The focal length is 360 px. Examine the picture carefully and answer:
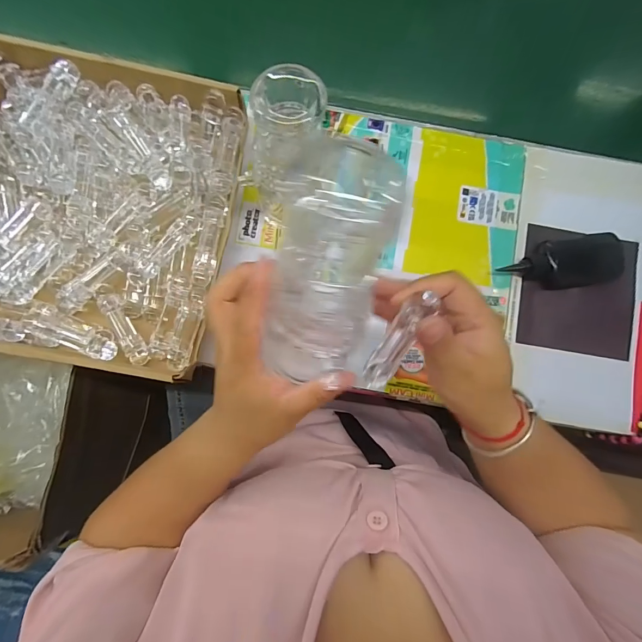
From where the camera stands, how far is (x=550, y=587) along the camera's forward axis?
23.2cm

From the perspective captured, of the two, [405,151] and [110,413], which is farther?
[110,413]

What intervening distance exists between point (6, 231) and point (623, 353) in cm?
70.0

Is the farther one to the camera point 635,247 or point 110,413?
point 110,413

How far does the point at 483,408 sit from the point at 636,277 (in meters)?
0.35

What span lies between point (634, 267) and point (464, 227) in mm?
213

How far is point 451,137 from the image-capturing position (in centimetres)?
44.6

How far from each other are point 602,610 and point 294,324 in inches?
10.41

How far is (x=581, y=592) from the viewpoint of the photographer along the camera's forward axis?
0.24 metres

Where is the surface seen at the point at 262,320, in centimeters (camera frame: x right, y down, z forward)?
(-3.5, 0.0, 21.5)

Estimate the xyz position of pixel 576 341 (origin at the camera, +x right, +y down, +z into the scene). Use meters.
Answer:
(0.315, 0.025, 0.446)

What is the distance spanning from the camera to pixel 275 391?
24.3 cm

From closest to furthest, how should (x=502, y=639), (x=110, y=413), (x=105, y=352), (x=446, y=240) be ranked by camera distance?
(x=502, y=639), (x=105, y=352), (x=446, y=240), (x=110, y=413)

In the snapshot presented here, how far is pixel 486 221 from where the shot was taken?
17.30 inches

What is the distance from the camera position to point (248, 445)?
0.27 m

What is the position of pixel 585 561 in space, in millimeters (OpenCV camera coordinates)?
(192, 175, 260)

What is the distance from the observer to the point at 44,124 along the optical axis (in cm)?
37.0

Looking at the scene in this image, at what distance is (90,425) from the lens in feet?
1.67

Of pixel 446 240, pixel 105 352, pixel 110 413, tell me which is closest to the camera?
pixel 105 352

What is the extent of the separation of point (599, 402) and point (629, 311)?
0.379 feet

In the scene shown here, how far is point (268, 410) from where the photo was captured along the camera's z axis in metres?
0.25

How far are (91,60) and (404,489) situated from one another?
0.52 metres

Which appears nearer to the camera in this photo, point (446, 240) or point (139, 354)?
point (139, 354)
